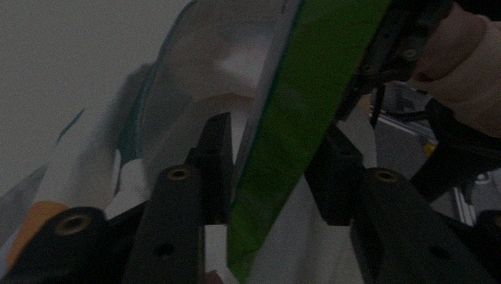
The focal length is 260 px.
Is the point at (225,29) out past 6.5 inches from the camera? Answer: Yes
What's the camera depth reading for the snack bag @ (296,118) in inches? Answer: 3
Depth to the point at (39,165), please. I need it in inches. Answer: 9
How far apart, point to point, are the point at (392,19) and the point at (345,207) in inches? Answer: 5
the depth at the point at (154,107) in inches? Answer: 9
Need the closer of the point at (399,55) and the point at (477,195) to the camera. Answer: point at (399,55)
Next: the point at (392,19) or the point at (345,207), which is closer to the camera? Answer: point at (345,207)
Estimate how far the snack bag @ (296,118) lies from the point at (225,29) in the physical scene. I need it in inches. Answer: 8
